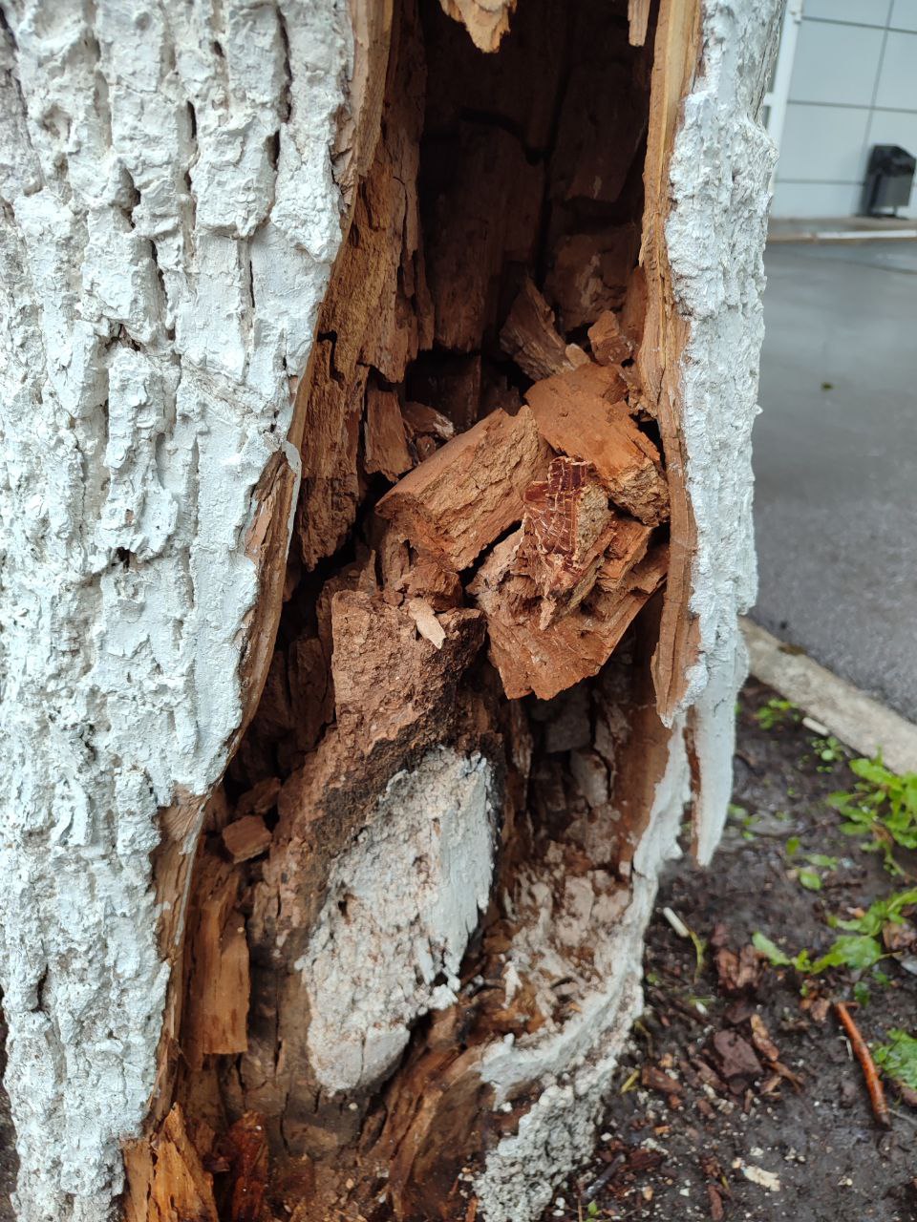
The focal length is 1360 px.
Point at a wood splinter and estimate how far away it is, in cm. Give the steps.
Position in the image: (864, 1064)
Edge pixels: (841, 1000), (889, 1128)
Apparent size = √((889 - 841)² + (1128 - 1000)²) = 137 px
Physical size ≈ 11.0 cm
Depth = focal length · physical size / apparent size = 1360 · 11.0 / 137 = 109.2 cm
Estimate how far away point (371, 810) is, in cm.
91.2
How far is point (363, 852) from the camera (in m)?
0.923
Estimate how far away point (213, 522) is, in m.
0.760
